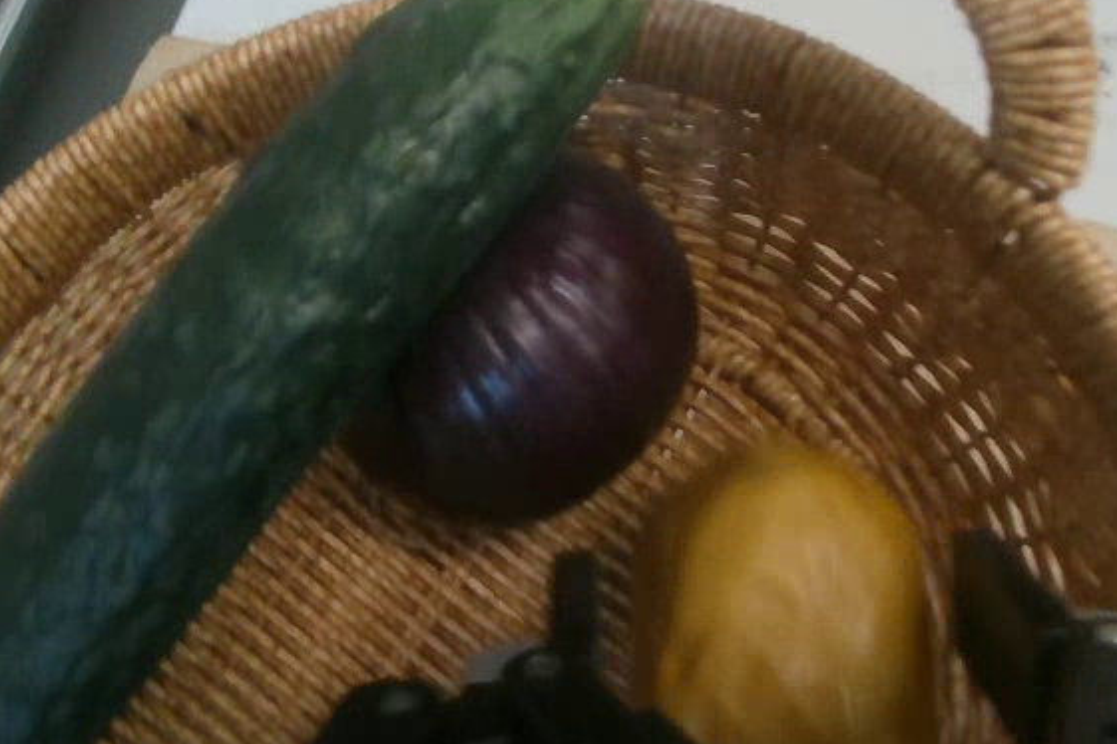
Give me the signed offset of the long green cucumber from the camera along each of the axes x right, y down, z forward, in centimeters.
[-4.8, -0.3, 19.6]

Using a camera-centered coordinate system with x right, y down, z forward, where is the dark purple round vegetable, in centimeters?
[-0.2, -0.5, 22.6]

